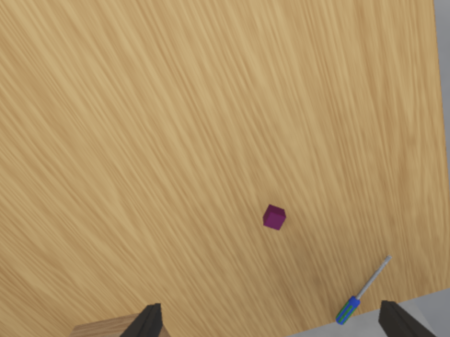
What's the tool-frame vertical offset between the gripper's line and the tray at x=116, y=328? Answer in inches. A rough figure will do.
8 in down.
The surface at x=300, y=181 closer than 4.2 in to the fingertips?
No.
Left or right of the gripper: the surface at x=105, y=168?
Left.
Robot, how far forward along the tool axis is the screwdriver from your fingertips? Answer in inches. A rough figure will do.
9 in.
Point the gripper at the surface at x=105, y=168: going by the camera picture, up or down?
Up.
